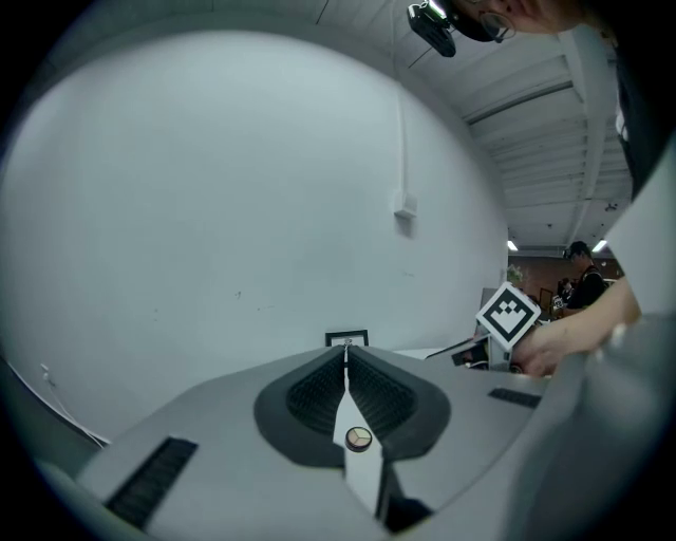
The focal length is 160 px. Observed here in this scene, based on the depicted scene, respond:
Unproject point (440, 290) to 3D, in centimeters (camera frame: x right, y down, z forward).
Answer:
(50.6, 10.5, 72.4)

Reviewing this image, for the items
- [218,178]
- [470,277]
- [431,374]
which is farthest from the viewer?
[470,277]

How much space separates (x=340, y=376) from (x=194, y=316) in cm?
44.1

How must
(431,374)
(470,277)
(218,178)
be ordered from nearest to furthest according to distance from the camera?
(431,374)
(218,178)
(470,277)

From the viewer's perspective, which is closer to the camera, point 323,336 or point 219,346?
point 219,346

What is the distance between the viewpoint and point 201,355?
12.71 inches

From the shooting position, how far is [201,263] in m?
0.329

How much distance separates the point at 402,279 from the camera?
1.976 ft

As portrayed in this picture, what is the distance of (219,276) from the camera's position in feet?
1.148

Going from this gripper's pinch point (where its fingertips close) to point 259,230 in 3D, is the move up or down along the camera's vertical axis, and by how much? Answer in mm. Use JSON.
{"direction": "up", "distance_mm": 154}

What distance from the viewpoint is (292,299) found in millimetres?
432

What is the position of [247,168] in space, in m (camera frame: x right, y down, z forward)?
(-0.253, -0.276, 0.359)

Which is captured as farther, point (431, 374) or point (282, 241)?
point (282, 241)

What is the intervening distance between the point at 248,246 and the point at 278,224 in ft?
0.321

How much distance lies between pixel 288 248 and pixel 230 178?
10.01 inches

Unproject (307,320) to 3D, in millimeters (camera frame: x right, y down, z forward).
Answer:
(-95, 152, 452)

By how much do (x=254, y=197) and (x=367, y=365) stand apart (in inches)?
17.90

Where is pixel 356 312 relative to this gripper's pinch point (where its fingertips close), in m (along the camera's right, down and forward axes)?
(0.046, 0.090, 0.411)

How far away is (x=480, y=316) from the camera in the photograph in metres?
0.175

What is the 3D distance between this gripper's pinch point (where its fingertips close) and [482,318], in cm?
19.7

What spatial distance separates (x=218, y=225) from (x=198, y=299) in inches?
7.75

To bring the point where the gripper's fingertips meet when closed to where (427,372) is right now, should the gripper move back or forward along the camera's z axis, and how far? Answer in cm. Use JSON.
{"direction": "back", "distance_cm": 4.4}

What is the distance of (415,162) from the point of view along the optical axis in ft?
2.041

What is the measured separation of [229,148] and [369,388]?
0.578m

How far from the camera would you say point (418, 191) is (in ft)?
2.070

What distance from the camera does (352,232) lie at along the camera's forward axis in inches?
19.73

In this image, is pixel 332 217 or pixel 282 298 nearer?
pixel 282 298
